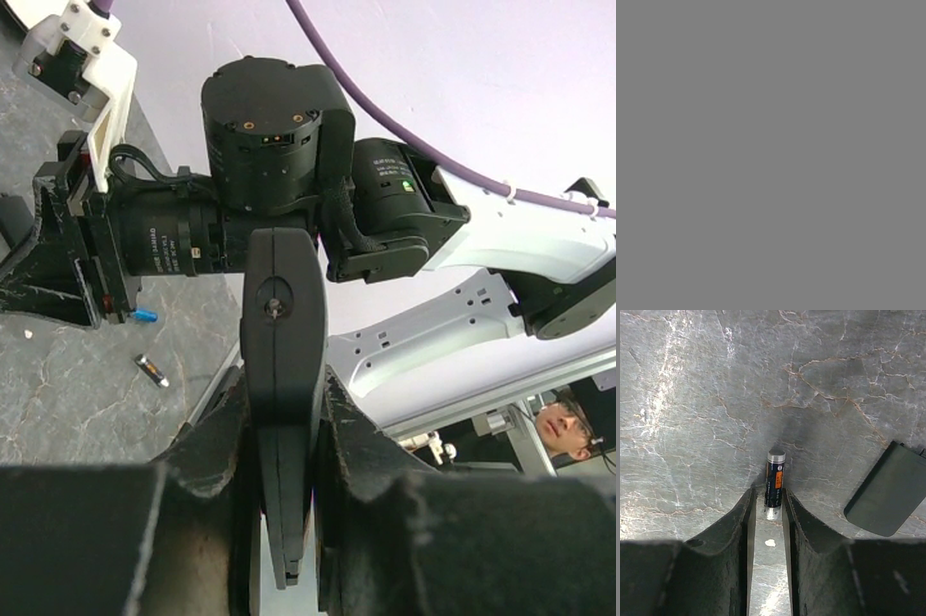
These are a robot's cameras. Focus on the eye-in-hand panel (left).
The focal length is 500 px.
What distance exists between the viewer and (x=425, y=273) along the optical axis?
835 mm

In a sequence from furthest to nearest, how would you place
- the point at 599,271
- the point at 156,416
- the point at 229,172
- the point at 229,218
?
the point at 156,416
the point at 599,271
the point at 229,218
the point at 229,172

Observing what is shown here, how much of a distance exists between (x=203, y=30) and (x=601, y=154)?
2.060 ft

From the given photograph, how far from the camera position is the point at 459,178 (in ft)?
1.098

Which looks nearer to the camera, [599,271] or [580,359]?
[599,271]

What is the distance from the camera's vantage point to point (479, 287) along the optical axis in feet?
1.600

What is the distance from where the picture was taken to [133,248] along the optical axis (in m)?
0.275

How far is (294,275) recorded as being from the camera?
0.269ft

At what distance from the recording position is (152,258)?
280mm

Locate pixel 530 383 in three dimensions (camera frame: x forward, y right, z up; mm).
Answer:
(868, 382, -129)

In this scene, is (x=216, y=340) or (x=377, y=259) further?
(x=216, y=340)

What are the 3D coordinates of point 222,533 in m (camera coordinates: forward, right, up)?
(0.056, -0.010, -0.025)

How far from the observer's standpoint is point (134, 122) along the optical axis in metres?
0.700

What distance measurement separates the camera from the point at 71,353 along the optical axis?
1.249 feet

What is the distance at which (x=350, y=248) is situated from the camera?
28.0 centimetres

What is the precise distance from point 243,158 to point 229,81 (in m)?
0.035

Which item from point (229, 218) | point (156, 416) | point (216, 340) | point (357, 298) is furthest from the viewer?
point (357, 298)

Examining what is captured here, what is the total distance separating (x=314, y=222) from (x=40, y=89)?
0.149m

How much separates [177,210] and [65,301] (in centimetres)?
9.6

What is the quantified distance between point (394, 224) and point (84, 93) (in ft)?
0.561

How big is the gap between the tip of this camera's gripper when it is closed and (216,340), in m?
0.531

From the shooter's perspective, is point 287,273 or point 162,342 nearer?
point 287,273

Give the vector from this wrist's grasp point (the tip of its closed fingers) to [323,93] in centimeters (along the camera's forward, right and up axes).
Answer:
(7.8, 1.3, 11.7)

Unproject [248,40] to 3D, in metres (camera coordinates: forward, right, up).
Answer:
(0.741, -0.089, 0.397)

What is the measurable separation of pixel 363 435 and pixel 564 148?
32.28 inches

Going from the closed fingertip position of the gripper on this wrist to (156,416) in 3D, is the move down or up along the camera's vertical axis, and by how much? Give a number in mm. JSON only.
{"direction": "down", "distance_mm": 80}

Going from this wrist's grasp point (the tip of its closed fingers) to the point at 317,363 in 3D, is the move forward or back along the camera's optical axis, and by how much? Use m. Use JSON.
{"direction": "back", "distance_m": 0.072}
